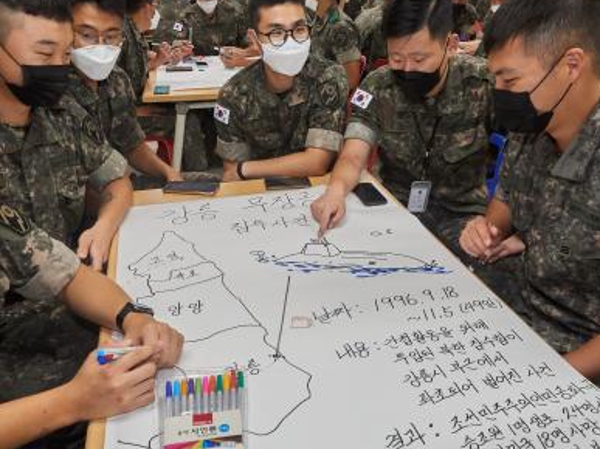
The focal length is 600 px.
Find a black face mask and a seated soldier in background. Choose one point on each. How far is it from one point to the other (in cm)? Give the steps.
Black face mask: at (523, 109), depth ≈ 99.7 cm
Seated soldier in background: at (583, 194), depth ≈ 97.8 cm
Difference in the image plane ≈ 17.0 cm
Depth difference = 99.7 − 97.8 = 1.9 cm
Total distance = √(difference in the image plane² + depth difference²) = √(17.0² + 1.9²) = 17.1 cm
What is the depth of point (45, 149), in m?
1.229
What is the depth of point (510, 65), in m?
0.987
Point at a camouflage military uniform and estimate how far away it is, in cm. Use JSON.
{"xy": [599, 223], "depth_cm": 96.5}
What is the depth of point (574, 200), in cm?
99.3
